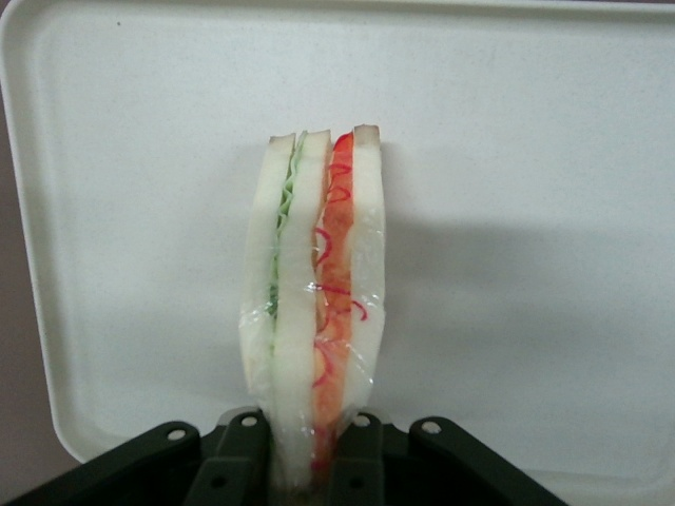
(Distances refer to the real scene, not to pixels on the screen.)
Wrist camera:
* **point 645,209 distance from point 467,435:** 167 mm
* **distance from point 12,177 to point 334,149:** 181 mm
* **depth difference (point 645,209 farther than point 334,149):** 32 mm
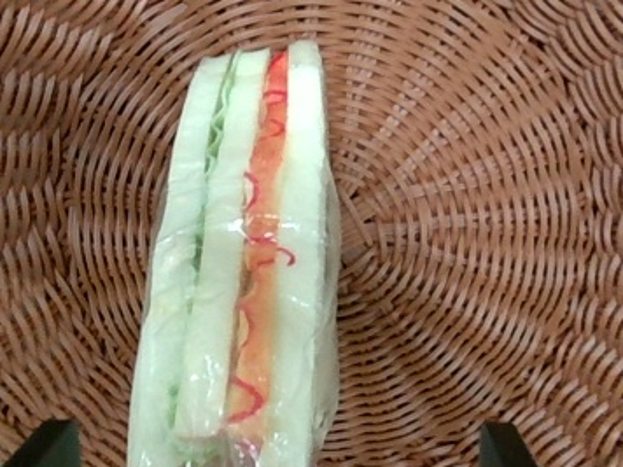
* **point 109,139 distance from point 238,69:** 67 mm
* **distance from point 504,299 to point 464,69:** 93 mm
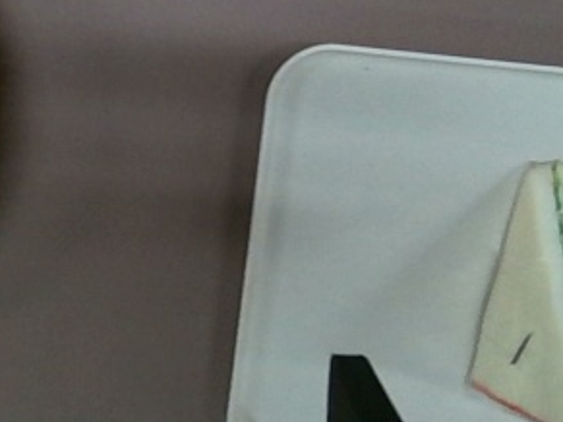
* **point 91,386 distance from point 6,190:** 138 mm
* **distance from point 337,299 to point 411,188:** 79 mm
